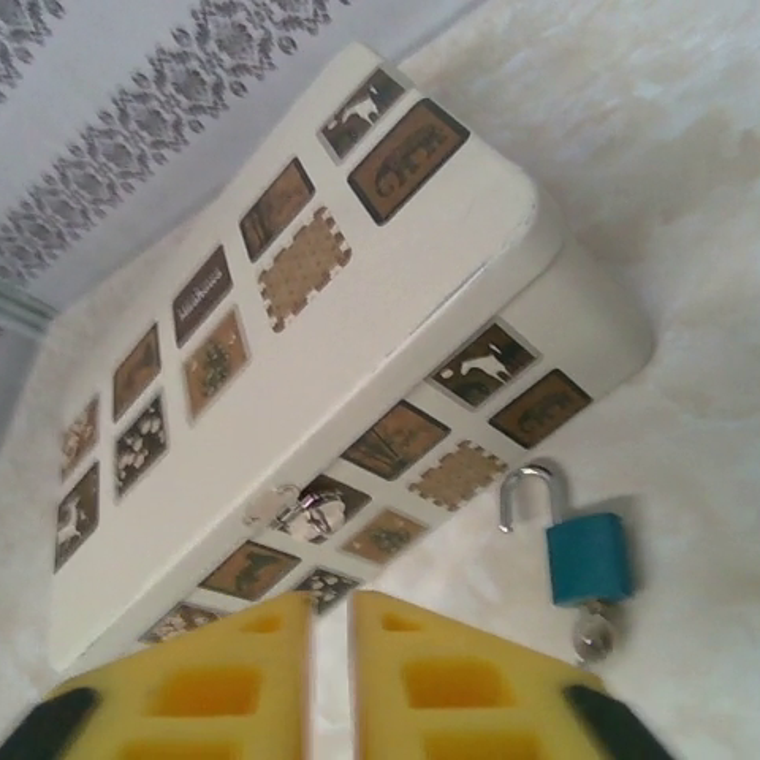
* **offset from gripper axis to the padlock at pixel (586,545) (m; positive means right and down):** [0.078, 0.052]
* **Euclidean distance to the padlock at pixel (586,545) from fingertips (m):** 0.122
